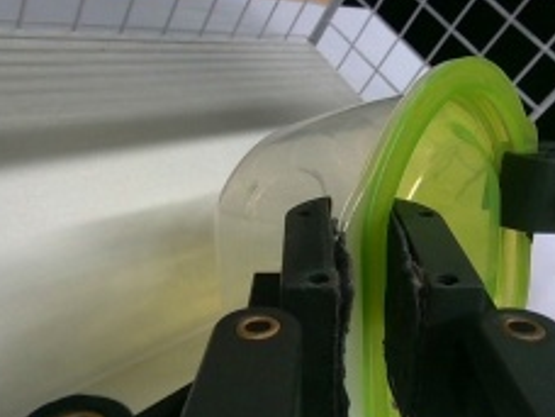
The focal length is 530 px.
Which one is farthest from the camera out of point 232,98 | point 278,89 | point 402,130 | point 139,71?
point 278,89

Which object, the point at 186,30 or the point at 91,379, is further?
the point at 186,30

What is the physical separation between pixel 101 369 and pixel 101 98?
0.406 feet

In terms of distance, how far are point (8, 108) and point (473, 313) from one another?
190 mm

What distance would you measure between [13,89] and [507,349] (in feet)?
0.680

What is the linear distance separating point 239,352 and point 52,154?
15.8 centimetres

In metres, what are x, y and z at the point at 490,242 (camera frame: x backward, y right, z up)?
(-0.171, 0.071, -0.011)

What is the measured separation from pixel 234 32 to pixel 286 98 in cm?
6.0

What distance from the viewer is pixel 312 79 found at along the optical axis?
13.59 inches

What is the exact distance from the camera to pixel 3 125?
197 millimetres

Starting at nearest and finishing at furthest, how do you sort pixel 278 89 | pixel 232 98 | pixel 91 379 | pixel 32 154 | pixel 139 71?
pixel 91 379, pixel 32 154, pixel 139 71, pixel 232 98, pixel 278 89

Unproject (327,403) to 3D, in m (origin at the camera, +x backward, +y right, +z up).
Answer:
(-0.082, 0.008, -0.031)

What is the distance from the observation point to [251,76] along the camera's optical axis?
1.012ft

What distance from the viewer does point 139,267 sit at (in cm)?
18.5

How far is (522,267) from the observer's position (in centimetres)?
17.7

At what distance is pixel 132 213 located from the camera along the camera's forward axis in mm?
199

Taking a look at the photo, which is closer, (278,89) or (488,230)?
(488,230)

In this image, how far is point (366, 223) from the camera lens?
10.0 cm

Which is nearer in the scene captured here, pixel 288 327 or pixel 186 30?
pixel 288 327

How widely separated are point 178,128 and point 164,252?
0.073m

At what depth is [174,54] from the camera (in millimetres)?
283

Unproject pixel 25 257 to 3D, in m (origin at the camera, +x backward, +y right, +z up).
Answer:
(-0.167, -0.078, -0.015)

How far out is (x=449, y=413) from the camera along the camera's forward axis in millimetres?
77
